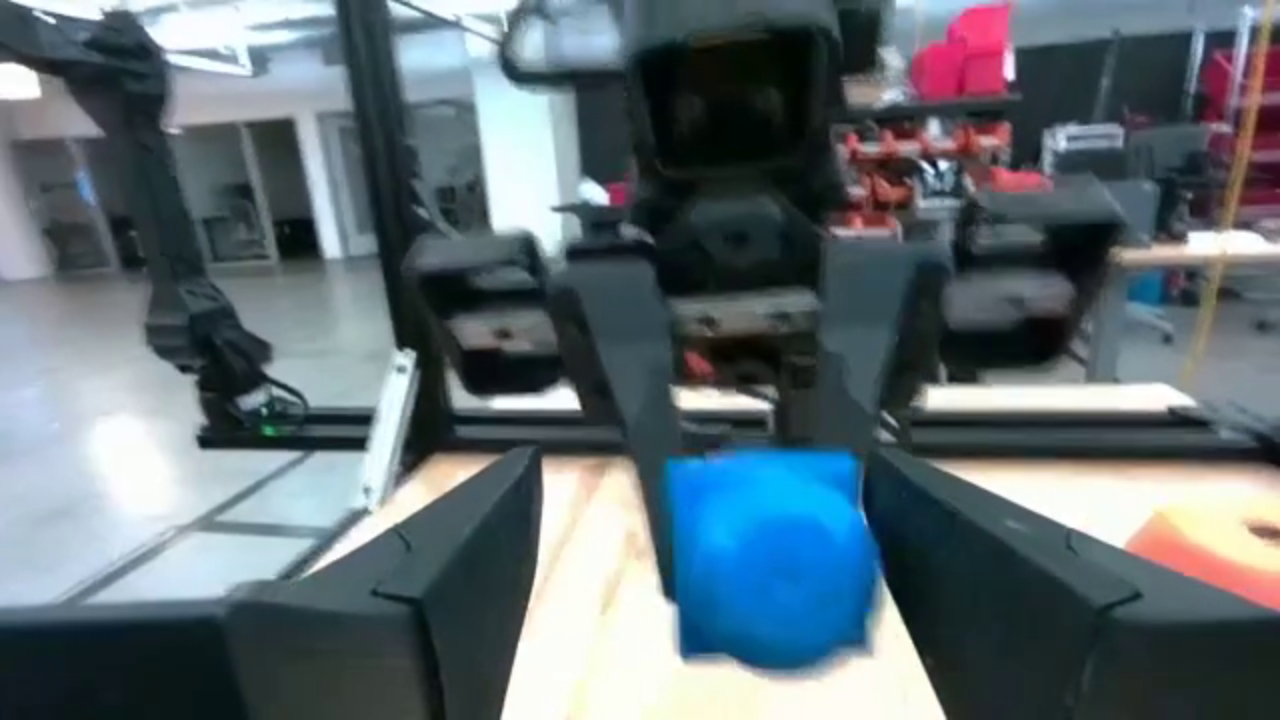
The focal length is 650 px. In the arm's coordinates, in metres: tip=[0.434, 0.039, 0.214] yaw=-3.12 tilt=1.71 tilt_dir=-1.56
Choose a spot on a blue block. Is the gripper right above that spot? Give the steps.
Blue block: pixel (775, 559)
Going straight down, the gripper lands at: (705, 473)
Offset right in the image: about 0.006 m
Offset up in the image: about -0.025 m
Image right, in the arm's axes = (cos(yaw), sin(yaw)) = (cos(-3.12), sin(-3.12)) = (-1.000, -0.022)
Image up, in the arm's axes = (-sin(yaw), cos(yaw)) = (0.022, -1.000)
Move = offset right * image right + offset up * image up = 0.006 * (-1.000, -0.022) + (-0.025) * (0.022, -1.000) = (-0.007, 0.025) m
New position = tip + move = (0.434, 0.039) + (-0.007, 0.025) = (0.427, 0.064) m
Distance to move = sqrt((-0.007)^2 + 0.025^2) = 0.026 m
Lined up (within 0.02 m)? 0.026 >= 0.02, so no
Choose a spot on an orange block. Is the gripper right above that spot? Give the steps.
Orange block: pixel (1215, 543)
Going straight down, the gripper lands at: (705, 473)
Offset right in the image: about 0.244 m
Offset up in the image: about 0.165 m (as if seen from straight overhead; perspective puts the point's pixel below the landing spot)
Image right, in the arm's axes = (cos(yaw), sin(yaw)) = (cos(-3.12), sin(-3.12)) = (-1.000, -0.022)
Image up, in the arm's axes = (-sin(yaw), cos(yaw)) = (0.022, -1.000)
Move = offset right * image right + offset up * image up = 0.244 * (-1.000, -0.022) + 0.165 * (0.022, -1.000) = (-0.240, -0.170) m
New position = tip + move = (0.434, 0.039) + (-0.240, -0.170) = (0.194, -0.131) m
Distance to move = sqrt((-0.240)^2 + (-0.170)^2) = 0.294 m
Lined up (within 0.02 m)? 0.294 >= 0.02, so no
